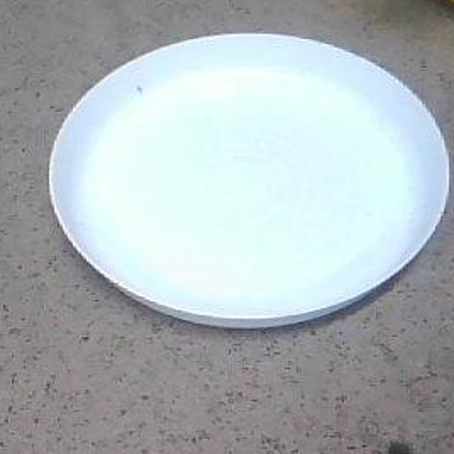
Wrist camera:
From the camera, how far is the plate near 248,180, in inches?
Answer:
15.7in
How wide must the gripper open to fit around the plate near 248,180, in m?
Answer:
0.182m
